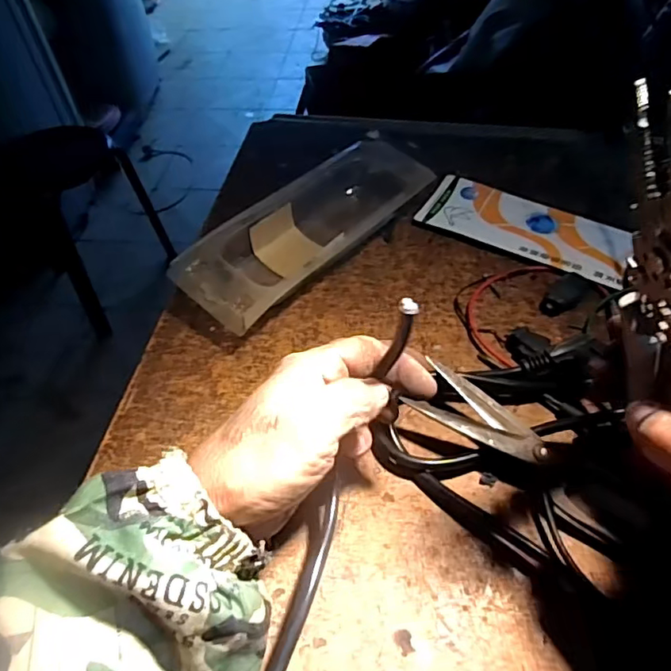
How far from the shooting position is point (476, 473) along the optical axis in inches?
13.98

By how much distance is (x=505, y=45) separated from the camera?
146.0 centimetres

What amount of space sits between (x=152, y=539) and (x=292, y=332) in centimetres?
23.3

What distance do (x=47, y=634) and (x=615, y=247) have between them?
19.29 inches

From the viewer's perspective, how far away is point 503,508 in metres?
0.343

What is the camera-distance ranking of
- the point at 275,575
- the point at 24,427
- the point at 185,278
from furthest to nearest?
1. the point at 24,427
2. the point at 185,278
3. the point at 275,575

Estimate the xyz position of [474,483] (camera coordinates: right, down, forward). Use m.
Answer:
(0.089, 0.095, 0.353)

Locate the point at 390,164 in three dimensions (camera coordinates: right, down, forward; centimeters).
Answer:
(5.2, -16.2, 52.2)

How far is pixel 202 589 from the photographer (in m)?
0.221

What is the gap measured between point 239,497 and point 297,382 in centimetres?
6.0

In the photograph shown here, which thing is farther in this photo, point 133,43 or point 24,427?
point 133,43

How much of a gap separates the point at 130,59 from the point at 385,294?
2327 mm

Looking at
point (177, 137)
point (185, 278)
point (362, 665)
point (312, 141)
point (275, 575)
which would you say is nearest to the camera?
point (362, 665)

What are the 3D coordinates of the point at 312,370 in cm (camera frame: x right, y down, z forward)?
(-1.1, 1.7, 27.3)

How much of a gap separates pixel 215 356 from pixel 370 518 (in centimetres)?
16.7

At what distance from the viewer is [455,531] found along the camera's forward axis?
0.332 metres

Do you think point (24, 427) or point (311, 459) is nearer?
point (311, 459)

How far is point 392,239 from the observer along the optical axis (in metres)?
0.505

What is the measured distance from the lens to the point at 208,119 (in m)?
2.316

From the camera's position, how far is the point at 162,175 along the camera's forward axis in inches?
85.31

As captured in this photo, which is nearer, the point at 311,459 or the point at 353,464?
the point at 311,459

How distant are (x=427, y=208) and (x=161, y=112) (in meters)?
2.143

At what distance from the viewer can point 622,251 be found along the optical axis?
0.481 metres
